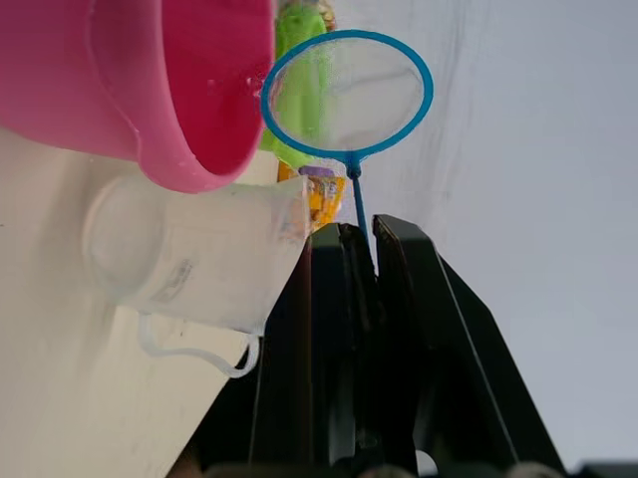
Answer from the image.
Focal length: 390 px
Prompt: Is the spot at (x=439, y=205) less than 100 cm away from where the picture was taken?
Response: yes

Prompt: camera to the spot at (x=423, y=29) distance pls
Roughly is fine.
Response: I'd estimate 63 cm.

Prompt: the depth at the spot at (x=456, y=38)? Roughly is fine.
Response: The spot at (x=456, y=38) sits about 62 cm away.

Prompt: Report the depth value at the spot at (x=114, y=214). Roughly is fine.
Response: Estimated at 22 cm.

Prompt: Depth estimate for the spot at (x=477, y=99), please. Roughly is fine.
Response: The spot at (x=477, y=99) sits about 64 cm away.

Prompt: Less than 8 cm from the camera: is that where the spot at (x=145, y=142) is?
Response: no

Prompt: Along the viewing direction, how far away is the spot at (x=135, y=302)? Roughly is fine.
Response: Roughly 22 cm.

